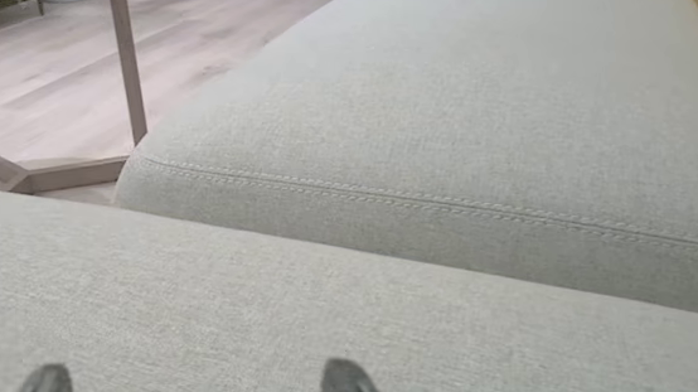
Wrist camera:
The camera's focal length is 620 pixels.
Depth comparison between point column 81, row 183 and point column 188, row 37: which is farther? Point column 188, row 37.
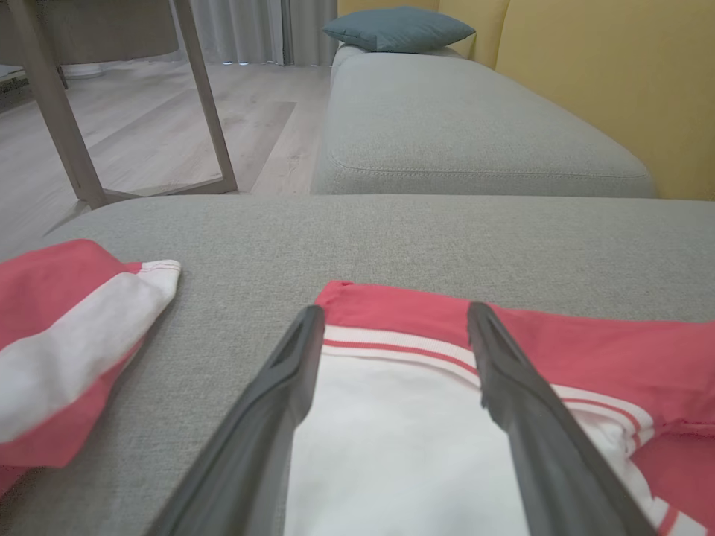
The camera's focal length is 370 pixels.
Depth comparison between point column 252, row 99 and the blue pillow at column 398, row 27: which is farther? Point column 252, row 99.
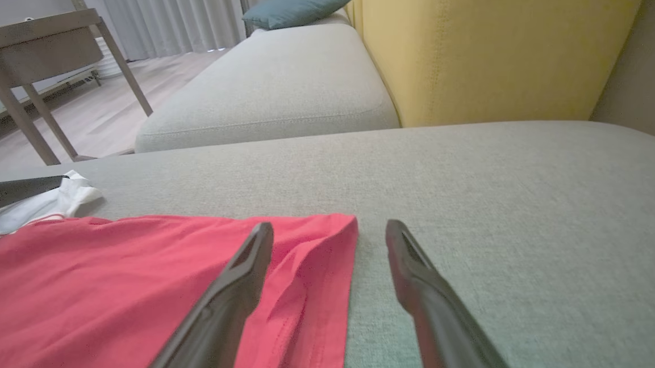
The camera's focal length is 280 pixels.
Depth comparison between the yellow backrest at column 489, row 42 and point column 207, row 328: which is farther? The yellow backrest at column 489, row 42.
